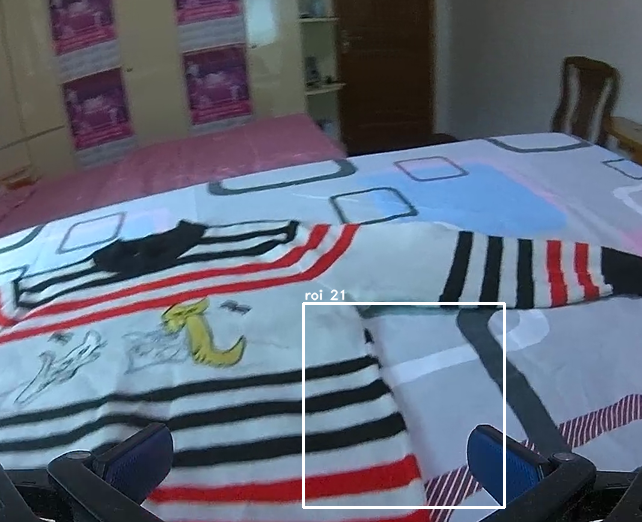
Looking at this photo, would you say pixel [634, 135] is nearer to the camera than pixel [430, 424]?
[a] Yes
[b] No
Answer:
[b]
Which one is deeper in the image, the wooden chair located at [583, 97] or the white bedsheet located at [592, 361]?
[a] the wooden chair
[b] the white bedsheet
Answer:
[a]
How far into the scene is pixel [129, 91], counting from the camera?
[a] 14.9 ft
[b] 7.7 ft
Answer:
[b]
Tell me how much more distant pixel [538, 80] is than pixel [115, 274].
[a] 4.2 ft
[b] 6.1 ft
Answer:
[b]
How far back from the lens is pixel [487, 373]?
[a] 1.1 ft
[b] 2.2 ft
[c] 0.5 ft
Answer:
[a]
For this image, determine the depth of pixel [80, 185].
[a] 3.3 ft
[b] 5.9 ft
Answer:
[b]
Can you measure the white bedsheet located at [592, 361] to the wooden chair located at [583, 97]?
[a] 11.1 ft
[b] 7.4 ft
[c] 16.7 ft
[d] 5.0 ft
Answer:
[b]
